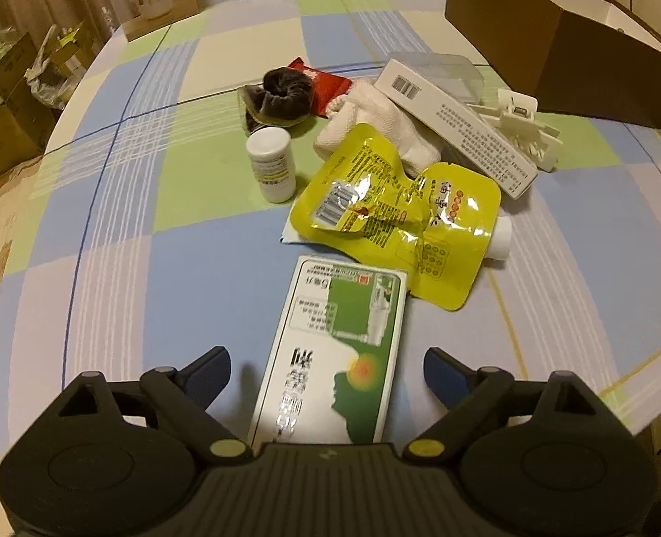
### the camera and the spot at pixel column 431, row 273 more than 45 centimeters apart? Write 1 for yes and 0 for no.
0

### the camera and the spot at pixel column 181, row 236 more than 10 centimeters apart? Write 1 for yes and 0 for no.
1

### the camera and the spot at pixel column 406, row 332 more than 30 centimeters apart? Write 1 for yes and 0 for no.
0

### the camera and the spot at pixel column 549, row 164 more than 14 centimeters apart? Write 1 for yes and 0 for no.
1

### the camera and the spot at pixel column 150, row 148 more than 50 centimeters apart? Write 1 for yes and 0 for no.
0

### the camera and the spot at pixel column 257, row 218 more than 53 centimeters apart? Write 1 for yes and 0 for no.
0

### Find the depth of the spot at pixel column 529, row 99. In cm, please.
21.0

